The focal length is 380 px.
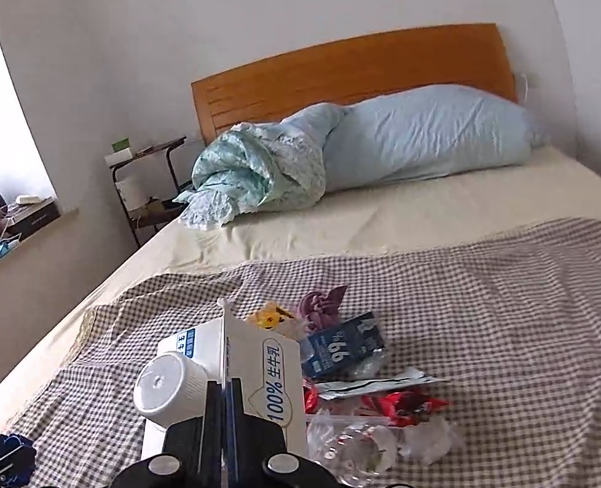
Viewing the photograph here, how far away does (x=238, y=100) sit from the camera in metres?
1.973

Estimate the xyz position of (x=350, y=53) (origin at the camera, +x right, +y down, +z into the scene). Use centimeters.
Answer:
(29.9, -99.0, 179.1)

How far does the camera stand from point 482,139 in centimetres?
121.1

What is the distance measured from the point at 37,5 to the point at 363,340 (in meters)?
2.444

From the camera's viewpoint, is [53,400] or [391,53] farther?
[391,53]

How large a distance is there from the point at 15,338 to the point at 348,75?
2.027 meters

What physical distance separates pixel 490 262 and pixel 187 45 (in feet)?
6.540

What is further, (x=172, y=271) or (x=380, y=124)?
(x=380, y=124)

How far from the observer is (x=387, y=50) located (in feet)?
5.724

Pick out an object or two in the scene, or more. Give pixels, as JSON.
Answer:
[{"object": "white milk carton", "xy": [278, 377]}]

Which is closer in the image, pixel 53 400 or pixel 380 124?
pixel 53 400

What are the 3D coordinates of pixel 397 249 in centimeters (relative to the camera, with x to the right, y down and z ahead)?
(23.5, 0.9, 89.2)

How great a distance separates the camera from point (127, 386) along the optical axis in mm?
596

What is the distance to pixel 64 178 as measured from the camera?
1693 mm

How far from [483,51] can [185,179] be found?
69.46 inches

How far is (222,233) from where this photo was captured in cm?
126.5

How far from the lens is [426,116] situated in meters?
1.294

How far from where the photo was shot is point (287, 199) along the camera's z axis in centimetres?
130.1
